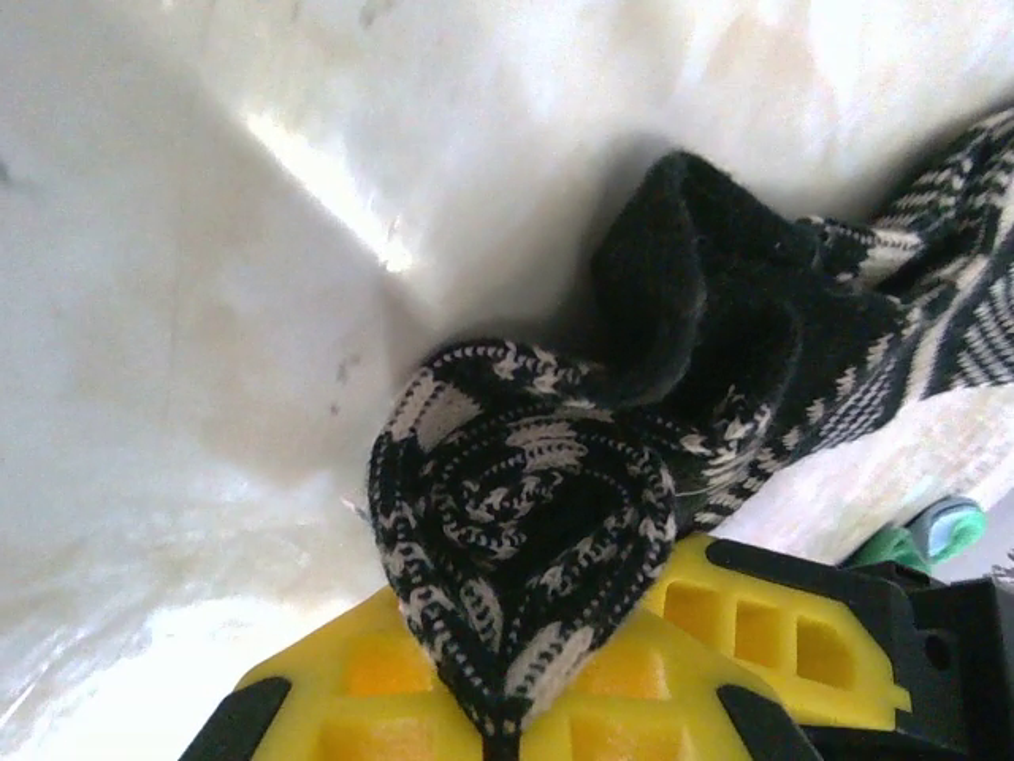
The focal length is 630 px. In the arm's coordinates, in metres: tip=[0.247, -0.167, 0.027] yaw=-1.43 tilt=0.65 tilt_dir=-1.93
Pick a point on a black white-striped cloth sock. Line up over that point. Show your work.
Black white-striped cloth sock: at (541, 476)
Spot straight below the gripper: (444, 532)
Gap right in the picture ≈ 0.008 m
Gap up in the picture ≈ 0.025 m
Picture right, in the arm's axes = (cos(yaw), sin(yaw)) = (cos(-1.43), sin(-1.43)) = (0.140, -0.990)
Picture up, in the arm's axes = (-sin(yaw), cos(yaw)) = (0.990, 0.140)
Move = gap right × picture right + gap up × picture up = 0.008 × (0.140, -0.990) + 0.025 × (0.990, 0.140) = (0.026, -0.004) m
New position = tip + move = (0.247, -0.167) + (0.026, -0.004) = (0.273, -0.171) m
Distance to move = √(0.026² + (-0.004)²) = 0.026 m
Already lined up (within 0.02 m)? 0.026 ≥ 0.02, so no
